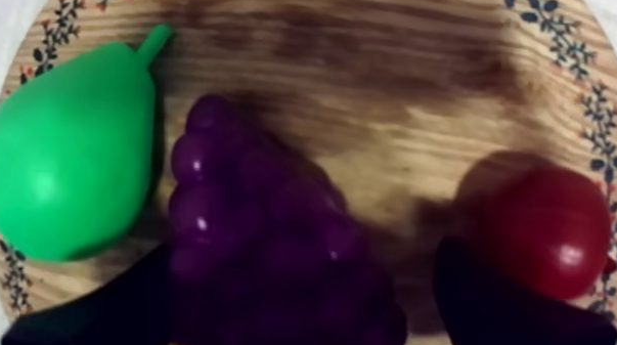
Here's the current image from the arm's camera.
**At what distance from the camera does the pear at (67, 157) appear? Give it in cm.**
9.5 cm

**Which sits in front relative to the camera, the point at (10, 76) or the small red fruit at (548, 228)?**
the small red fruit at (548, 228)

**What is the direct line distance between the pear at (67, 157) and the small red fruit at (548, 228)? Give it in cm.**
13.5 cm

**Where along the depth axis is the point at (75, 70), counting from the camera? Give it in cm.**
10.6 cm

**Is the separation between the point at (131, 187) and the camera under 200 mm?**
yes

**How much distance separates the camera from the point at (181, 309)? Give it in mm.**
107 mm

